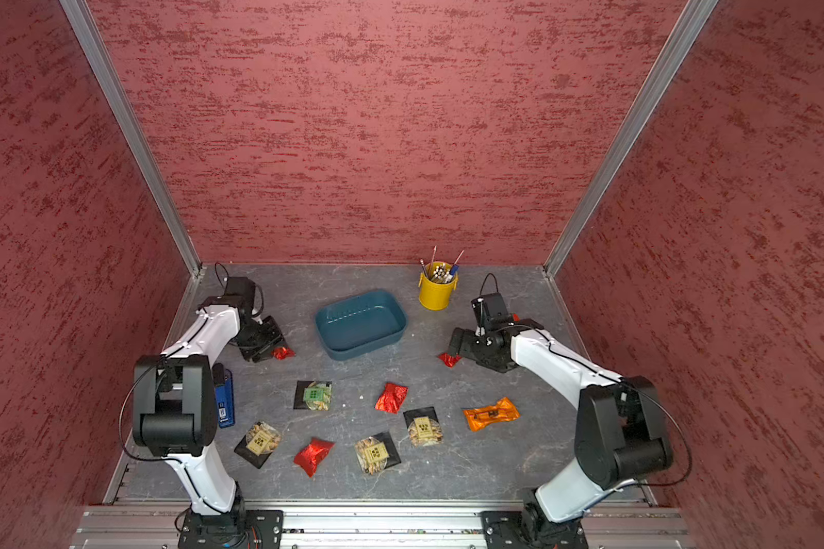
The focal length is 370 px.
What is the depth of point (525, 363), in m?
0.636
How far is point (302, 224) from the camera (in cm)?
115.1
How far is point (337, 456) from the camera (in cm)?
85.5
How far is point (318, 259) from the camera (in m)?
1.257
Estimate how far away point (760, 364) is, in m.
0.626
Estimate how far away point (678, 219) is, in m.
0.788
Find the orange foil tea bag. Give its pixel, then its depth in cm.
(504, 410), 90.3 cm
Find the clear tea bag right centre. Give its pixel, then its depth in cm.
(424, 429), 88.9 cm
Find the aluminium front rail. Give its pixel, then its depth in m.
(644, 530), 0.776 m
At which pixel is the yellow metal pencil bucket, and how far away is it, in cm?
(435, 282), 103.3 cm
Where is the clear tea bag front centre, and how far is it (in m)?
(372, 455), 0.850 m
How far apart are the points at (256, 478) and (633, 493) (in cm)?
82.1
